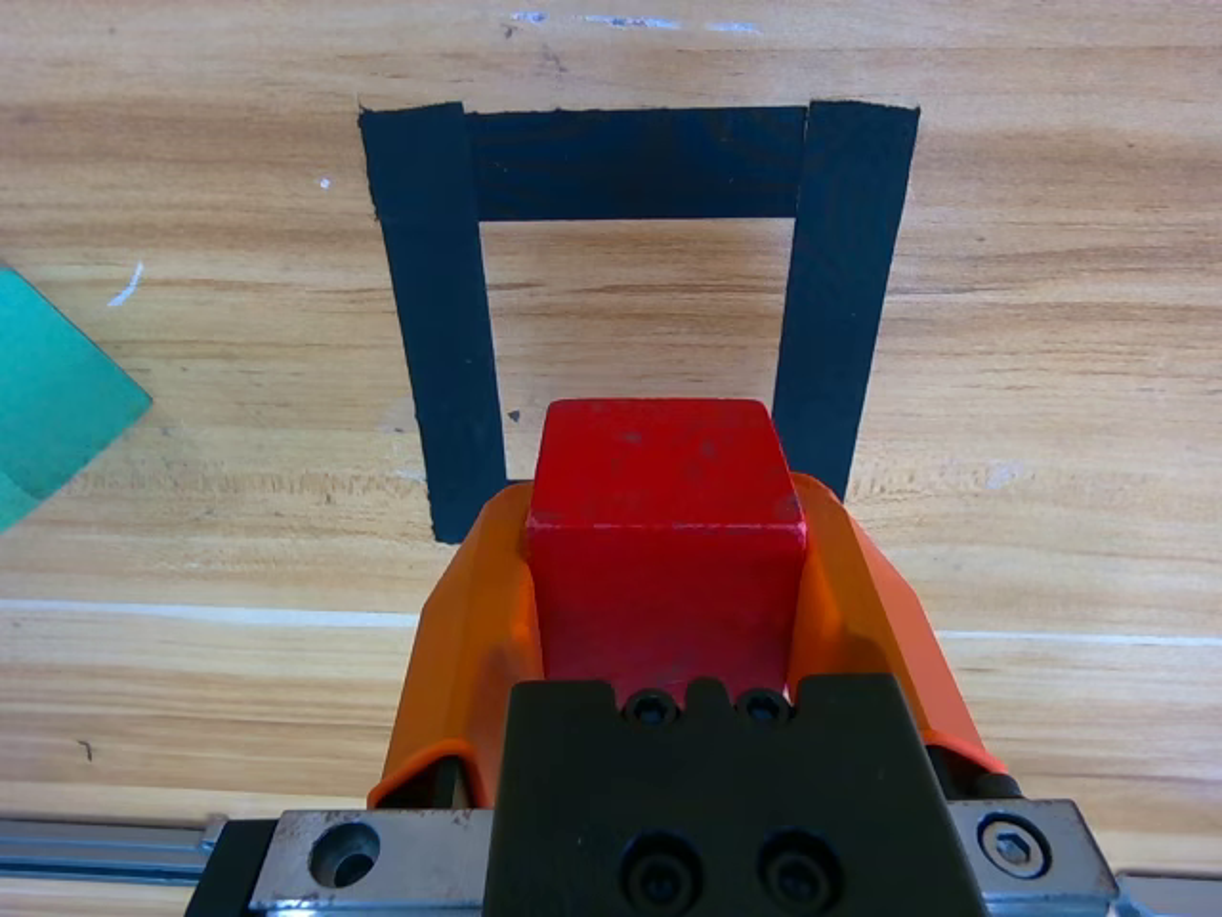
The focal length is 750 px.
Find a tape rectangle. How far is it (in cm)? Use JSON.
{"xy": [442, 325], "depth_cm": 16.2}
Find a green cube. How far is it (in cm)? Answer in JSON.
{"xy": [48, 402], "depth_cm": 15.3}
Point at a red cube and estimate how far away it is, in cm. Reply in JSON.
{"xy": [663, 518], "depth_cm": 10.8}
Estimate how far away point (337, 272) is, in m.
0.157
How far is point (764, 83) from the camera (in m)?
0.132
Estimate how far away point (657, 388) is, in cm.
16.7
